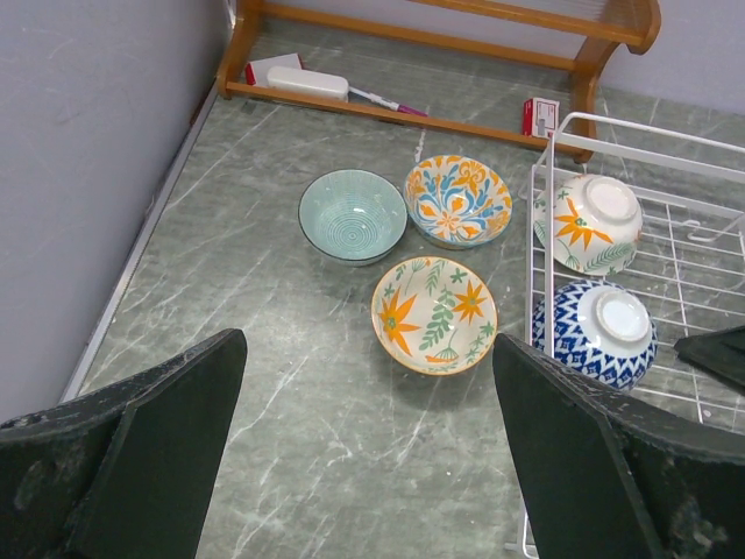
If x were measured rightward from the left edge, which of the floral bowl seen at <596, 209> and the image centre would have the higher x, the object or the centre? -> the object
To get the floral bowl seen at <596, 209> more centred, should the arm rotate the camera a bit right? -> yes
